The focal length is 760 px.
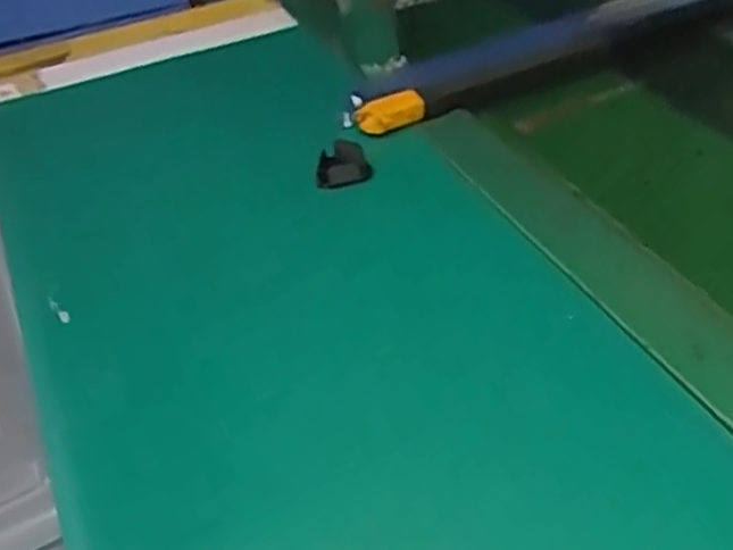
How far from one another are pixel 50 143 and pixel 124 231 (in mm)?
261

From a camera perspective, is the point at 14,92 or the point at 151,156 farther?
the point at 151,156

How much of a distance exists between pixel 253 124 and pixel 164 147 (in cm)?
12.4

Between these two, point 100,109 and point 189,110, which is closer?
point 100,109

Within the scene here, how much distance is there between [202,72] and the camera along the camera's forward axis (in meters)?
0.751

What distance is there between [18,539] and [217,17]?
55.7 cm

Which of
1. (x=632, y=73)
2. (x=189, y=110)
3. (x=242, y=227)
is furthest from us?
(x=242, y=227)

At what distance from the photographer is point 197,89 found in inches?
30.74

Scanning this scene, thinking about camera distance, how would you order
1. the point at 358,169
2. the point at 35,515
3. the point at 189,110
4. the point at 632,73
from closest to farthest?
the point at 358,169 → the point at 632,73 → the point at 35,515 → the point at 189,110

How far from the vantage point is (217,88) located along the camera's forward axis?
2.568 ft

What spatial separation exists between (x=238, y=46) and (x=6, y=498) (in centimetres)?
51.1

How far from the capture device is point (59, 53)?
704mm

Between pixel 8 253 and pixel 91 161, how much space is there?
0.980 feet

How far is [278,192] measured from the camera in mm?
954

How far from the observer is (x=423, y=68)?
0.636 meters

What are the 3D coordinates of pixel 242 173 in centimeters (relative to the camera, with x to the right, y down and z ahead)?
(-16.0, -13.1, 97.8)

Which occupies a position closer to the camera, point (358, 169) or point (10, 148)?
point (358, 169)

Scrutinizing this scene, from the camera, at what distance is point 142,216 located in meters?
1.020

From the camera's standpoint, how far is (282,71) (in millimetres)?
775

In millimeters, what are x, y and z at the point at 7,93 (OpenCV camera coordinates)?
(-312, -157, 659)

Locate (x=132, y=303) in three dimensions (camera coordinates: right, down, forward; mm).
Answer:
(-348, 43, 1127)

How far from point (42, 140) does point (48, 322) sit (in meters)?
0.479

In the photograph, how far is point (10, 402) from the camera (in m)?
1.273
